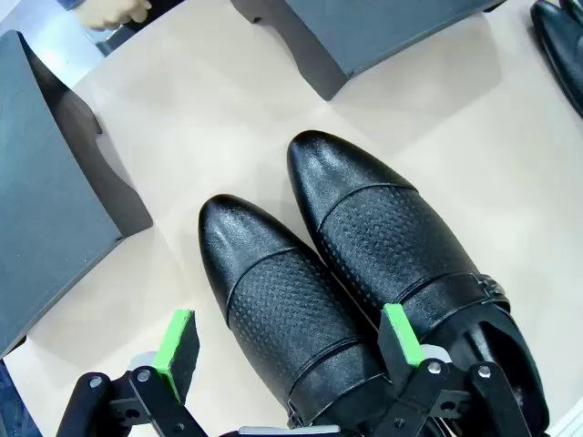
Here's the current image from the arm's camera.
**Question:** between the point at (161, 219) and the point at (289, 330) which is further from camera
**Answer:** point at (161, 219)

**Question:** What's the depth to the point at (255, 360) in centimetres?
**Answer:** 20.0

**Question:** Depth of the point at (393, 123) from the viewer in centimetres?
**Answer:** 26.1

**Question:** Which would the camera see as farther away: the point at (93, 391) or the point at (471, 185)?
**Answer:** point at (471, 185)

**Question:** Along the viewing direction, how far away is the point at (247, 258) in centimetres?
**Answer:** 21.6

